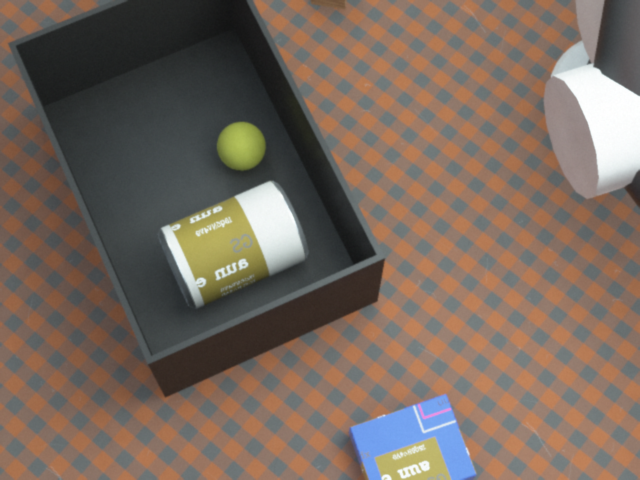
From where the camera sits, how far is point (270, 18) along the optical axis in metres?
1.18

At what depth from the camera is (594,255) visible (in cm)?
110.6

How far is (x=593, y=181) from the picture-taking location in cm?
89.2

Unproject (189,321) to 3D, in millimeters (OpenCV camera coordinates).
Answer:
(-112, 70, 1081)

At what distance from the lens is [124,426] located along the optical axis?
3.457ft

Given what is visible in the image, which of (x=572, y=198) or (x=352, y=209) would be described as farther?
(x=572, y=198)

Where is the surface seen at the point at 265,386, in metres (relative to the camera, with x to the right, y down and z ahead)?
(-0.046, 0.124, 1.066)

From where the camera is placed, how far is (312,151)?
3.466ft

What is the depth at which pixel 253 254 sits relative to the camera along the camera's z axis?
1033 mm

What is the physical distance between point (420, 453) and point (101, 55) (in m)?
0.44

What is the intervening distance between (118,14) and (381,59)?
0.826ft

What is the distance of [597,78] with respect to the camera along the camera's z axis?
2.895 feet

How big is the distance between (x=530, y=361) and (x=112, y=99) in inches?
17.46

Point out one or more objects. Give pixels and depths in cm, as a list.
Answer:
- ball (241,146): 109.1 cm

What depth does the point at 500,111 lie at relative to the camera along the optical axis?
115.2 cm

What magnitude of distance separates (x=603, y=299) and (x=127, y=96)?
465 mm

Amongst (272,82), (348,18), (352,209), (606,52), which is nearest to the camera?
(606,52)

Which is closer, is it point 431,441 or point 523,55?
point 431,441
